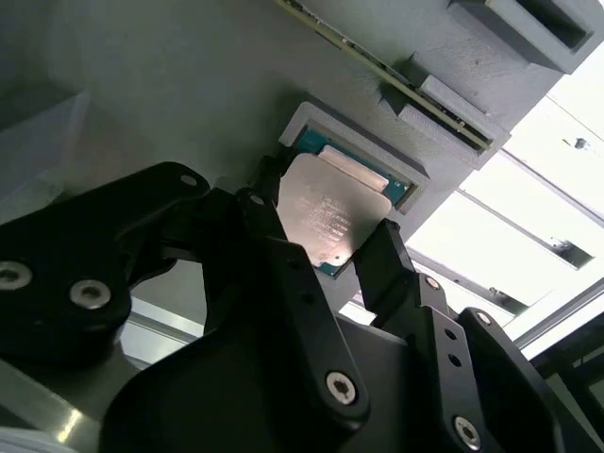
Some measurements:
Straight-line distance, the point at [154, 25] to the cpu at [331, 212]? I'd say 0.089 meters.
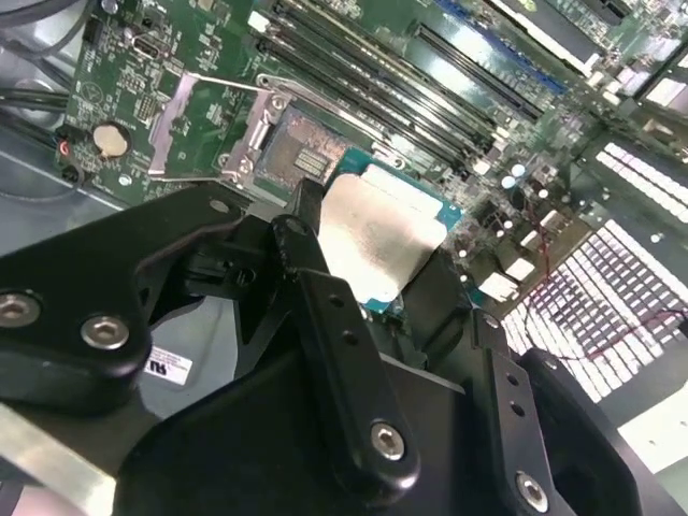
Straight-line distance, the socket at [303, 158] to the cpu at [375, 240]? I'd say 0.141 meters.
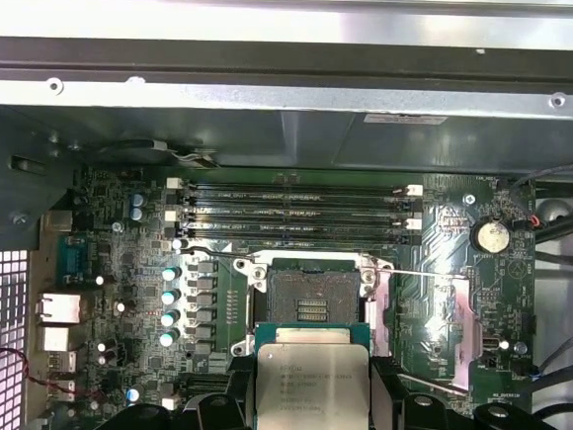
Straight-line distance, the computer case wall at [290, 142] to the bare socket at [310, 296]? I'd say 0.105 meters.
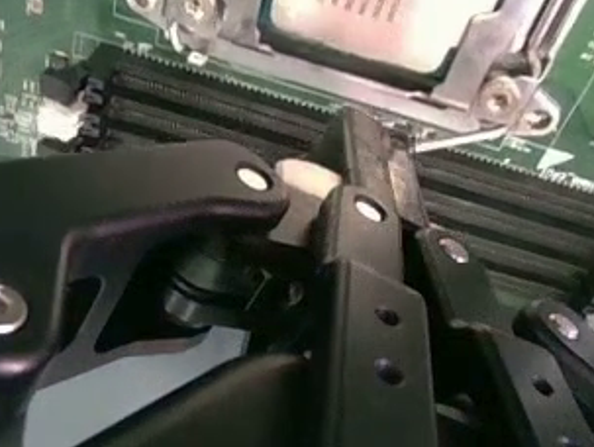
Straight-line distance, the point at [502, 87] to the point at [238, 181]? I'd say 0.085 meters.
